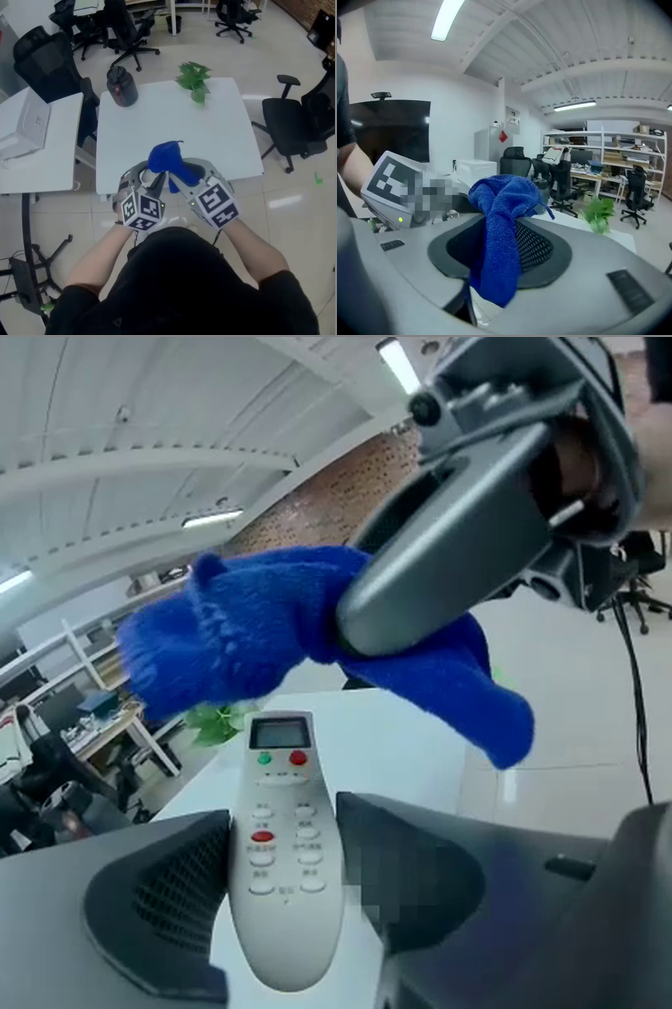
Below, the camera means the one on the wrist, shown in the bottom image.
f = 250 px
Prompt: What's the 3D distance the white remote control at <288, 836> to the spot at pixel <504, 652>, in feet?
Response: 7.9

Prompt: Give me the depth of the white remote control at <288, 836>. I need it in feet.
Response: 0.2

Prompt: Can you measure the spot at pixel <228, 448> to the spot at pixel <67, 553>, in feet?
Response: 8.0

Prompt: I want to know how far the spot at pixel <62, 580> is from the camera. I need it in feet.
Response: 6.6

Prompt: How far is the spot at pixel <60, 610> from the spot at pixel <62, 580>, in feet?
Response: 3.5

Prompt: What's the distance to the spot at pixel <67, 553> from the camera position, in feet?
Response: 6.1

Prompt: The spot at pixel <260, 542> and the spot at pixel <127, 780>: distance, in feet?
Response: 15.7

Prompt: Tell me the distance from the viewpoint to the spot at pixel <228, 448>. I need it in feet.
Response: 7.5

